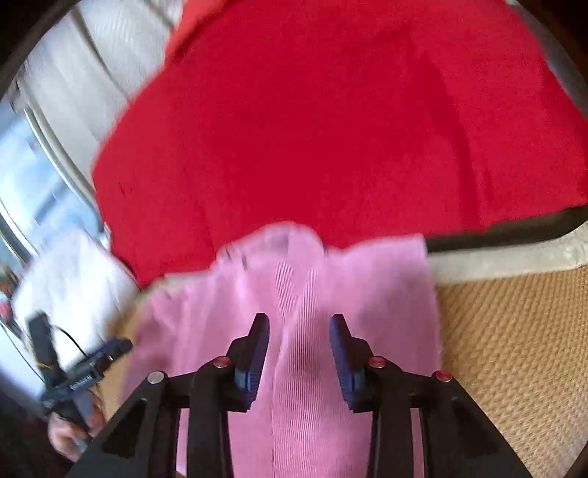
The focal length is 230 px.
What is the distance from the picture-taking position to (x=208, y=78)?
30.3 centimetres

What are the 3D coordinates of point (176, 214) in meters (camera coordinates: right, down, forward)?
(-0.257, -0.094, 0.425)

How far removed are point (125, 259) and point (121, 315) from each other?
199 mm

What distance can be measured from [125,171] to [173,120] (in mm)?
273

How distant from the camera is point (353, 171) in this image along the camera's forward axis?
0.885ft

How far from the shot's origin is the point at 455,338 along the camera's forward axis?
16.2cm

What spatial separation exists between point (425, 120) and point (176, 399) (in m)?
0.34

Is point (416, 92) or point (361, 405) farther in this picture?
point (416, 92)

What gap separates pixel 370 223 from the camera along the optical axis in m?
0.28

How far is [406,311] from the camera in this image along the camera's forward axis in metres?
0.17

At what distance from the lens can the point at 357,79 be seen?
0.740 feet

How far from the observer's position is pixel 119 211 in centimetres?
54.6

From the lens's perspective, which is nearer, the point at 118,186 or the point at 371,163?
the point at 371,163

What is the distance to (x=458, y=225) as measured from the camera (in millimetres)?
226

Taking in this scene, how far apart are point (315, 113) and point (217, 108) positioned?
190mm

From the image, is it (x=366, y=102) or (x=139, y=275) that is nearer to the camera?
(x=366, y=102)

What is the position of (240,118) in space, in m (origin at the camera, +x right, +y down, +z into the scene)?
(-0.095, -0.230, 0.312)
